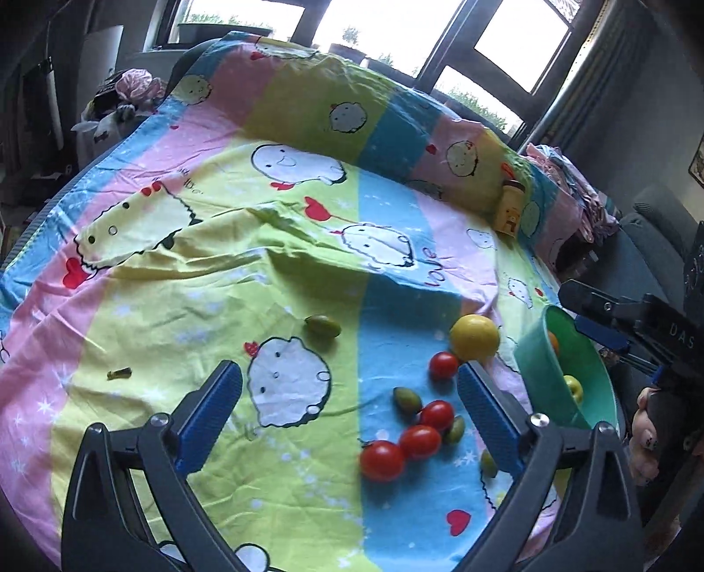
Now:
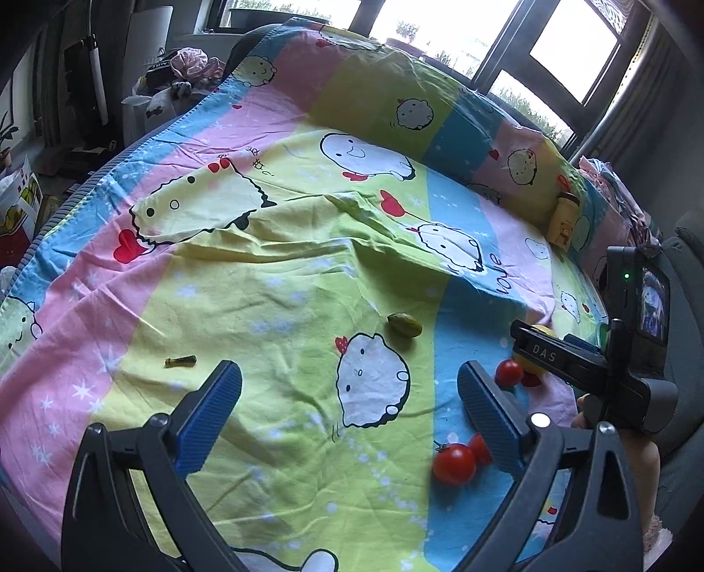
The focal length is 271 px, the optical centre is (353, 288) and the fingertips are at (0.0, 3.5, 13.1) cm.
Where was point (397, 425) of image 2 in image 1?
[320, 424]
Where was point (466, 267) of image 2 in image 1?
[391, 263]
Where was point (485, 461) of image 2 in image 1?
[424, 457]
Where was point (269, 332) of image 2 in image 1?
[190, 342]
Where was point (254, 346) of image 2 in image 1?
[178, 355]
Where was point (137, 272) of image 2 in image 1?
[82, 296]
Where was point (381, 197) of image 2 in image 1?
[305, 203]
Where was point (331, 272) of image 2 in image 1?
[244, 281]
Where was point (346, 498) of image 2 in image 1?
[271, 495]
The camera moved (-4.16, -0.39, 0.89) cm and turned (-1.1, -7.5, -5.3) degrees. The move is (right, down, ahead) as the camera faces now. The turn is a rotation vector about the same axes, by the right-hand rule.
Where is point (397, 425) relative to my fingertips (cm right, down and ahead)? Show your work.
Same point in image 1: (320, 424)
Lens distortion: too large to triangulate
Depth by eye ≈ 17.4 cm
Right of the camera ≈ 3.2 cm
Down from the camera ≈ 9.9 cm
From the fingertips = (right, down, depth) - fingertips = (3.2, 9.9, 17.4) - (0.0, 3.5, 13.1) = (3.2, 6.4, 4.3) cm
Between the fingers? no
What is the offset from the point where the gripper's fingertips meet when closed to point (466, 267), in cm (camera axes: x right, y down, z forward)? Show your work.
Same point in image 1: (391, 263)
Lens distortion: too large to triangulate
Depth by eye ≈ 28.0 cm
Right of the camera ≈ 12.5 cm
Down from the camera ≈ -2.3 cm
From the fingertips = (right, down, depth) - fingertips = (12.5, -2.3, 28.0) - (0.0, 3.5, 13.1) = (12.5, -5.8, 14.9) cm
Between the fingers? no
